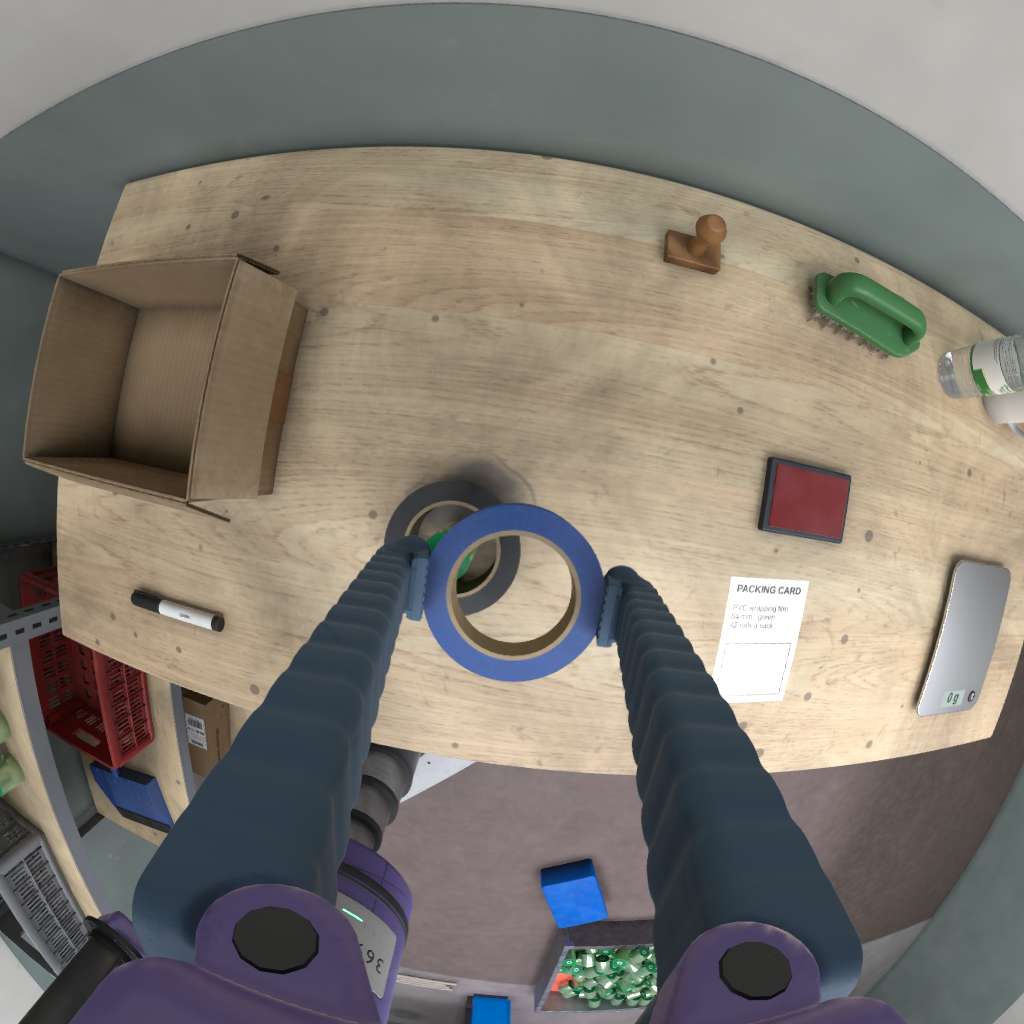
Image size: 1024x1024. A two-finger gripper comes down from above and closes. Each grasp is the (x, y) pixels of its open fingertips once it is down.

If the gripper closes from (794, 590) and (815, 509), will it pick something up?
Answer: No

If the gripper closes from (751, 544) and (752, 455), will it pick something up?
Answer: No

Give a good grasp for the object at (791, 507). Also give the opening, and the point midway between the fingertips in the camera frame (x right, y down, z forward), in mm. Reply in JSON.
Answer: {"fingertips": [[797, 544], [810, 458]], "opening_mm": 90, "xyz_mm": [304, -11, 435]}

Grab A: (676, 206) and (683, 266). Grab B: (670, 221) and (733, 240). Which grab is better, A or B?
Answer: B

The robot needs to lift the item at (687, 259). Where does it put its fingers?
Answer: [[684, 209], [726, 267]]

